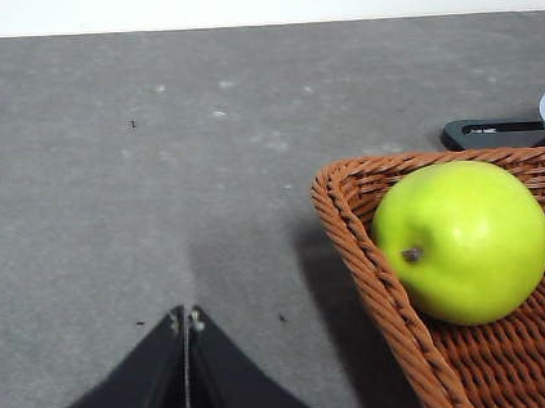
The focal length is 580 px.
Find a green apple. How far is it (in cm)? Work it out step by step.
Location: (458, 227)
Opposite edges: (423, 168), (511, 310)
Size in pixels = √((511 − 423)² + (310 − 168)²) = 167 px
Actual size ≈ 7.1 cm
Distance from the camera = focal length × actual size ÷ size in pixels = 580 × 7.1 ÷ 167 = 24.7 cm
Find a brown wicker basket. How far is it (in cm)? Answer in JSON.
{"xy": [506, 380], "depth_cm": 25.0}
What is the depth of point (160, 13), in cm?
73.0
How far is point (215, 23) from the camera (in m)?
0.745
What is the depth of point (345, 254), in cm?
24.7
